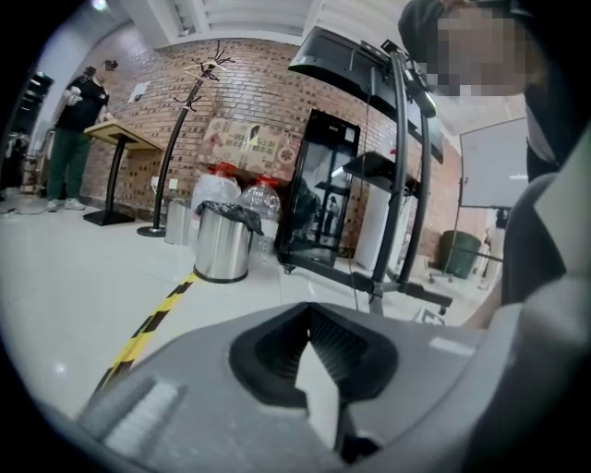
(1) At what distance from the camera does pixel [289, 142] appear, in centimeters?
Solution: about 71.9 centimeters
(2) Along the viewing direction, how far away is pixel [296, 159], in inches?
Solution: about 29.2 inches
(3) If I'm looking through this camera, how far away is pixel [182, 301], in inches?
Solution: about 12.2 inches
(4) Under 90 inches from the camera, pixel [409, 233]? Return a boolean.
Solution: true
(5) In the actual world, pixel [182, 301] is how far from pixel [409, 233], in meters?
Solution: about 2.071 meters
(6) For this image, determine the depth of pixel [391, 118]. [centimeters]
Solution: about 54.8 centimeters
